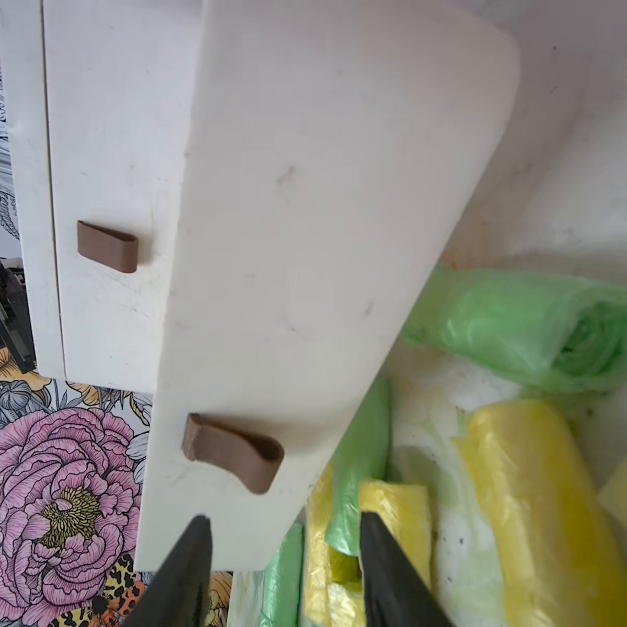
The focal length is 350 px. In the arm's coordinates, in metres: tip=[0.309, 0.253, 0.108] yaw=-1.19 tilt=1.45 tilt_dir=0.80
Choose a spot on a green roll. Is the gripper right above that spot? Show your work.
Green roll: at (539, 331)
Spot straight below the gripper: (498, 544)
Error right in the image ≈ 0.042 m
Error up in the image ≈ 0.047 m
Image right, in the arm's axes = (cos(yaw), sin(yaw)) = (cos(-1.19), sin(-1.19)) = (0.372, -0.928)
Image up, in the arm's axes = (-sin(yaw), cos(yaw)) = (0.928, 0.372)
Move = error right * image right + error up * image up = 0.042 * (0.372, -0.928) + 0.047 * (0.928, 0.372) = (0.059, -0.021) m
Goal = tip + move = (0.309, 0.253) + (0.059, -0.021) = (0.368, 0.232) m
Length of the move = sqrt(0.059^2 + (-0.021)^2) = 0.063 m
Lined up (within 0.02 m)? 0.063 >= 0.02, so no
